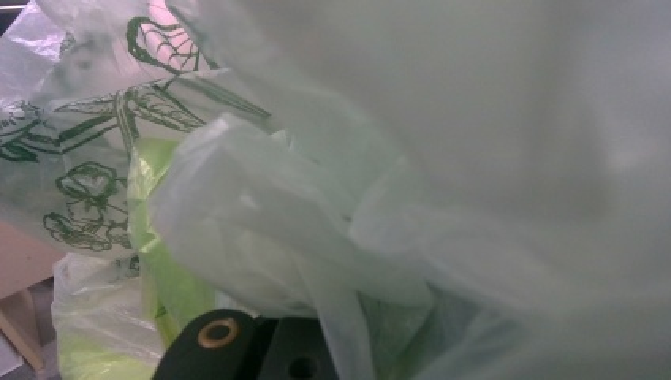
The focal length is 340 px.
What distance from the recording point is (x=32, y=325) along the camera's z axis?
1406 millimetres

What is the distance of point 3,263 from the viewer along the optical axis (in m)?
1.125
